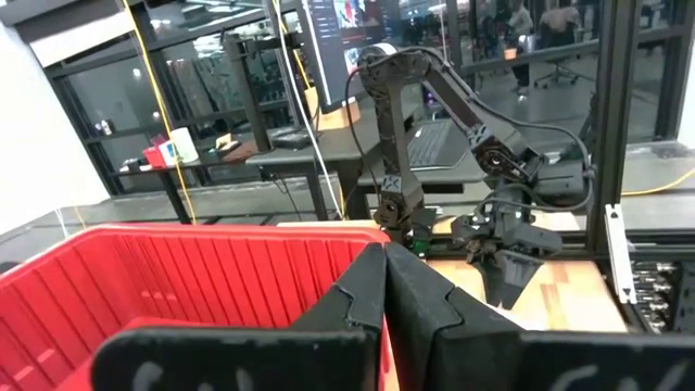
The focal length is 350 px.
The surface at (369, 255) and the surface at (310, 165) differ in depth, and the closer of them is the surface at (369, 255).
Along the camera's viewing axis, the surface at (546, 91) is 325cm out.
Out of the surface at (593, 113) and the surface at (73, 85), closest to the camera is the surface at (593, 113).
